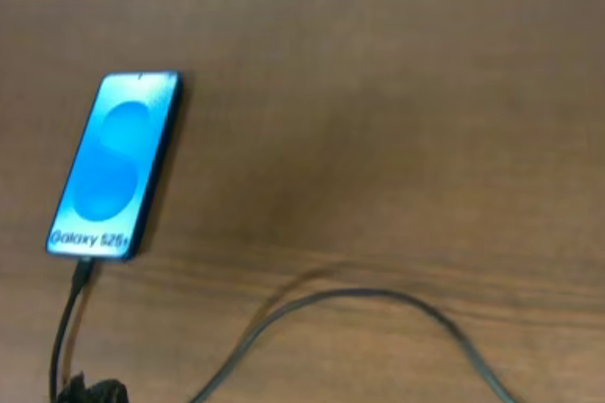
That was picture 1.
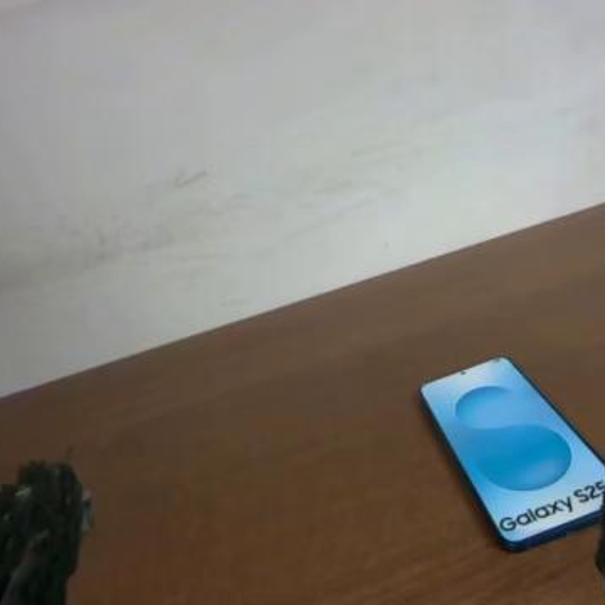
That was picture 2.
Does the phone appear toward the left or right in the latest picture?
right
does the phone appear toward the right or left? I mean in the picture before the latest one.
left
